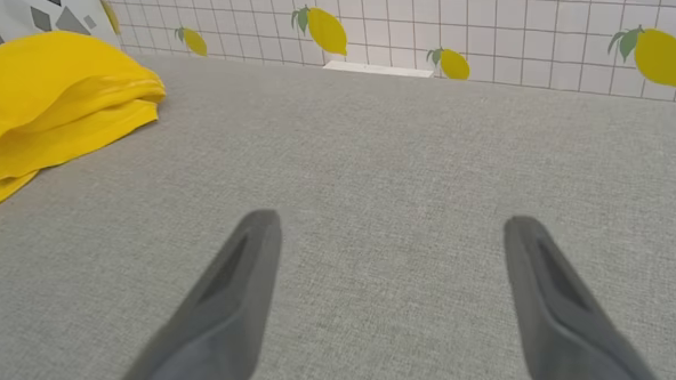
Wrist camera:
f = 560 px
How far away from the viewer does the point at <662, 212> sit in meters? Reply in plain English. Roughly 0.294 m from the viewpoint.
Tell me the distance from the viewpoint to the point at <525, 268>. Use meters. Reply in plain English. Close to 0.093 m.
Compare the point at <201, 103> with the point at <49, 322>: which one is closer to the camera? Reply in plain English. That would be the point at <49, 322>.
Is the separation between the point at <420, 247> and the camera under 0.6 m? yes
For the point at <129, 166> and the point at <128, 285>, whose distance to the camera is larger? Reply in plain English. Looks like the point at <129, 166>.
